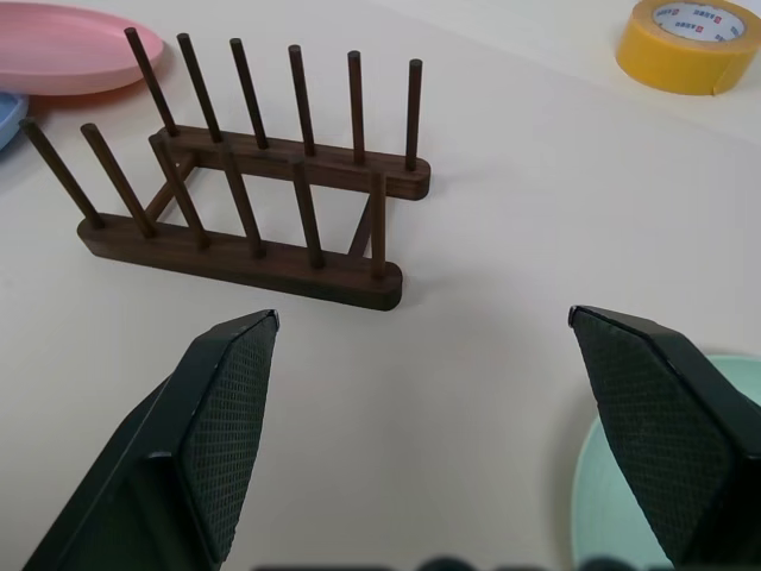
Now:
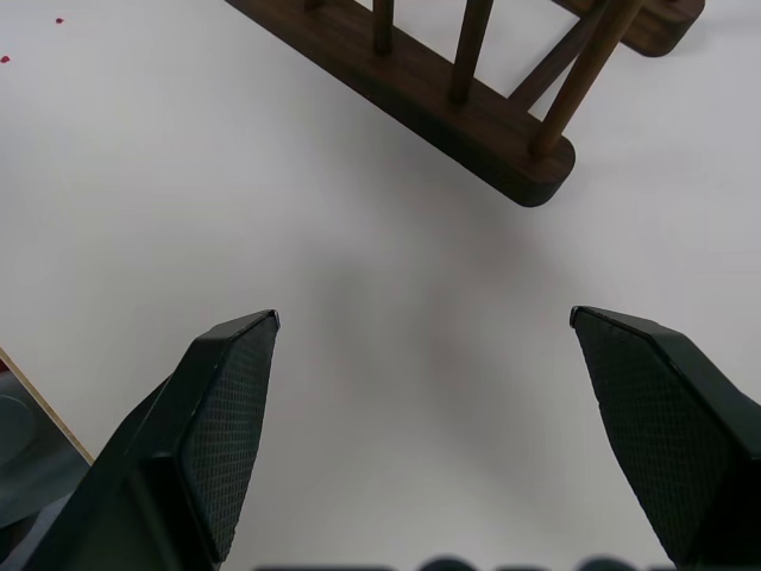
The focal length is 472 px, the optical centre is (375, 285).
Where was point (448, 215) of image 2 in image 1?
hidden
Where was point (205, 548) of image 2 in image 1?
on the gripper
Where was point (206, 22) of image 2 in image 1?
[51, 341]
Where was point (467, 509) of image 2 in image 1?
out of view
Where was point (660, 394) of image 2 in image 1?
on the gripper
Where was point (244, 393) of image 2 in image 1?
on the gripper
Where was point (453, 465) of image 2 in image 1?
out of view
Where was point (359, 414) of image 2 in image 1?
out of view
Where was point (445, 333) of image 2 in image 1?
out of view
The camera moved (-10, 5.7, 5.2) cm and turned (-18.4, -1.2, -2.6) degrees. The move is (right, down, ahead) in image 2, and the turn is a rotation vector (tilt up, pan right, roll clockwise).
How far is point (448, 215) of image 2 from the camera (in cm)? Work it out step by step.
Same point in image 1: hidden, so can't triangulate
Depth by eye ~ 18.3 cm
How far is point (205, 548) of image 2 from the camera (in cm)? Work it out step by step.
Same point in image 1: it moves with the camera, so can't triangulate
Depth by eye ~ 6.5 cm
